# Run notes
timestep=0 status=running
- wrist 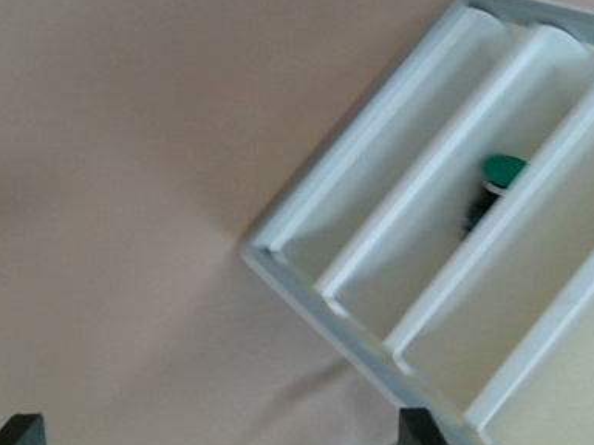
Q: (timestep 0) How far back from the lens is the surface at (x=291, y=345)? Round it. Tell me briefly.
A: 0.60 metres.
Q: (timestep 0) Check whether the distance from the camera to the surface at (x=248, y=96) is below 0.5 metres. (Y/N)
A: Y
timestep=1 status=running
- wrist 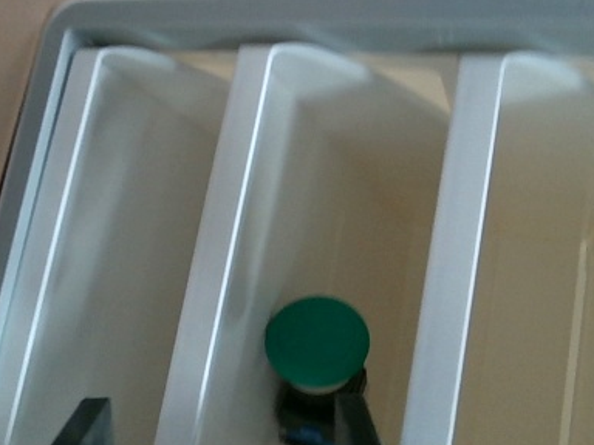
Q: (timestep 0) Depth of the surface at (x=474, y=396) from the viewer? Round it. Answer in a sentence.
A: The surface at (x=474, y=396) sits about 0.37 metres away.
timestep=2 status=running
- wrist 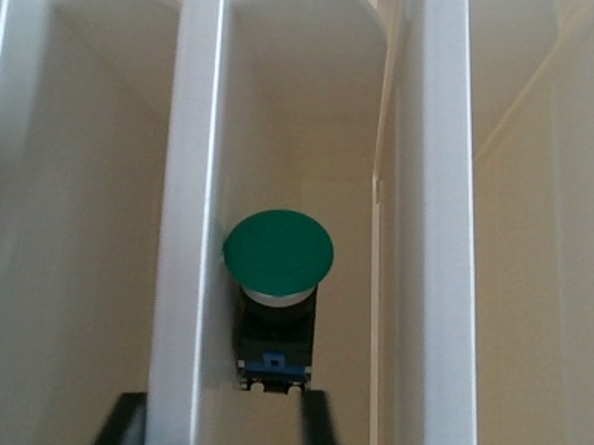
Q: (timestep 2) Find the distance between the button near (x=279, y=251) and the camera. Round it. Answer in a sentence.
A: The depth is 0.21 metres.
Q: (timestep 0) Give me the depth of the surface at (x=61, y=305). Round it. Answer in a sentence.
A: It's roughly 0.41 metres from the lens.
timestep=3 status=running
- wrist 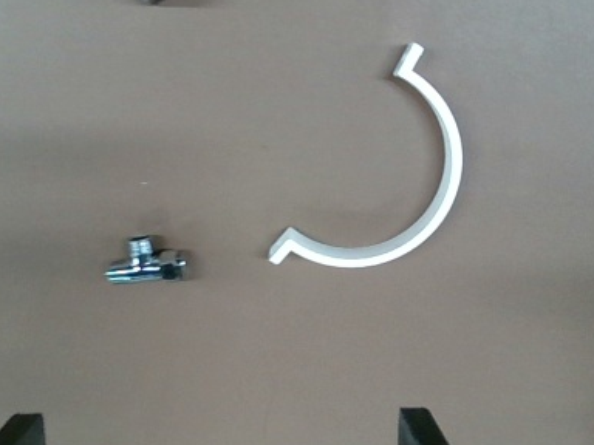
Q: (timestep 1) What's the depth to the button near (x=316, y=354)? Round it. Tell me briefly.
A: About 0.22 metres from the camera.
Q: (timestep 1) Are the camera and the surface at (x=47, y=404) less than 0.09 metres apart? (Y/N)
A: N
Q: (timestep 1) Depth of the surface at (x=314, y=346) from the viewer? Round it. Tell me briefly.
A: About 0.22 metres.
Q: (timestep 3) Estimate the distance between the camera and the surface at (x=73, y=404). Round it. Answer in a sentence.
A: It's 0.52 metres away.
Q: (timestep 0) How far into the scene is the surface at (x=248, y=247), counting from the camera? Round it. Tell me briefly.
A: Roughly 0.48 metres from the viewpoint.
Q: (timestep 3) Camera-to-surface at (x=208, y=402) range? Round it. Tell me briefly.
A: Depth: 0.52 metres.
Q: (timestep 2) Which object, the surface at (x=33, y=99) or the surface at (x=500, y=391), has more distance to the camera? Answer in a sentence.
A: The surface at (x=500, y=391) is further.
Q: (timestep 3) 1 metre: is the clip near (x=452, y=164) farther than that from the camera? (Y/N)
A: N
